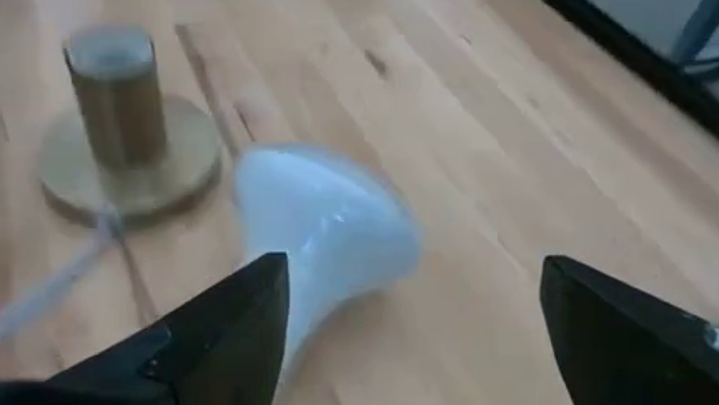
The gripper needs to line up with the white lightbulb; what side-to-side move does that take? A rough figure will do. Answer: Left 29 millimetres
How far ahead of the fingertips, in the direction they point, is the white lightbulb? A rough figure will do. Answer: 101 millimetres
